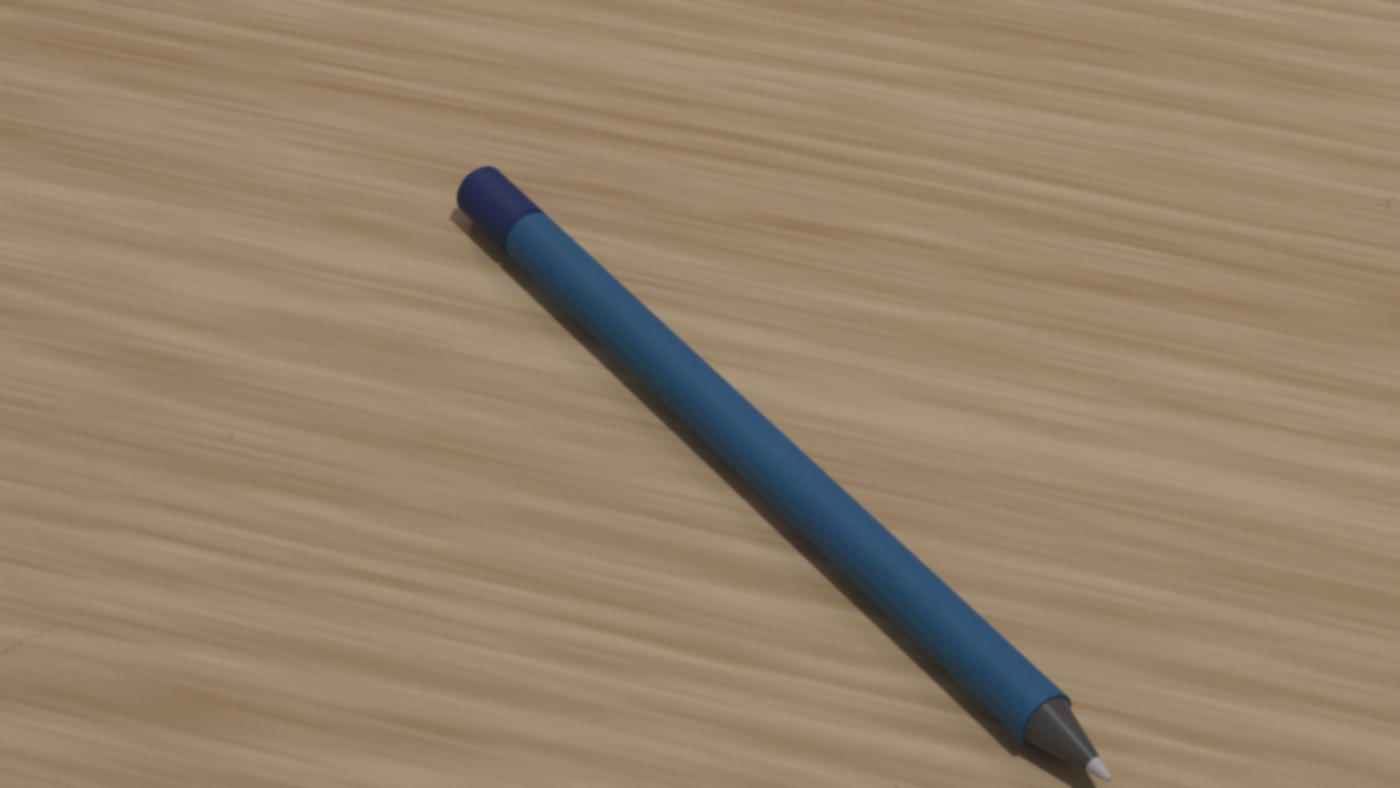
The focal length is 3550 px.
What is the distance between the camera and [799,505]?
45.2 cm

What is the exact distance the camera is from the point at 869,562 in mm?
443

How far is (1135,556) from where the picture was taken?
452 mm

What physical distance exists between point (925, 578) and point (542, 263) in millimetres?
80

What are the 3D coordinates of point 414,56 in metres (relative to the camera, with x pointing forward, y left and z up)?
(0.533, 0.043, 0.051)

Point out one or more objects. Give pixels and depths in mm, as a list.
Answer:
- pen (782,473): 455 mm

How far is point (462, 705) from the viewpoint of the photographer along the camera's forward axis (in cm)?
43.7

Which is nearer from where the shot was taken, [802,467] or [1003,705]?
[1003,705]

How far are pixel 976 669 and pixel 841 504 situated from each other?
0.104ft

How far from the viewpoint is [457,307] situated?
491 mm

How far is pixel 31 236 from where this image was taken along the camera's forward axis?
505 millimetres

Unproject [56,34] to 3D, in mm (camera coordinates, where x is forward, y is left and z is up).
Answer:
(540, 98, 55)

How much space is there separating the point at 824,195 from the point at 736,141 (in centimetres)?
1.8

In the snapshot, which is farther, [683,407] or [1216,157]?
[1216,157]

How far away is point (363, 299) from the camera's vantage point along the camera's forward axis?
49.3 centimetres

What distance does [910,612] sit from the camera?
438 mm

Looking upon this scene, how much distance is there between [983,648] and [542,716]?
0.055 meters
